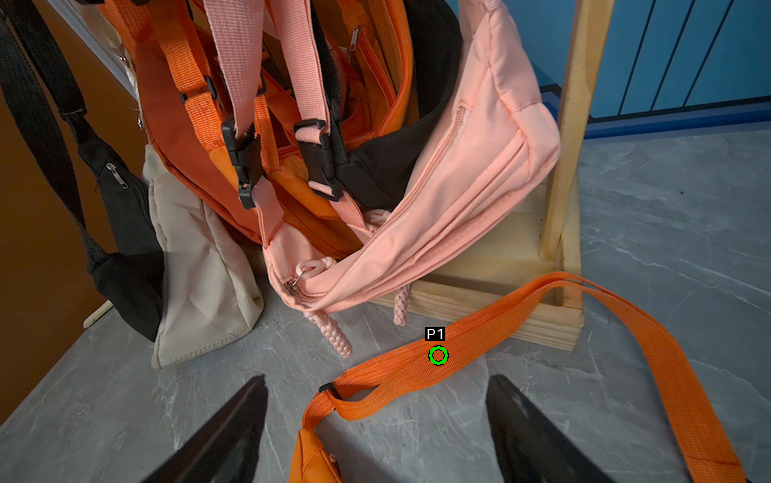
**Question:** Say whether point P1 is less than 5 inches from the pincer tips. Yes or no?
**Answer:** No.

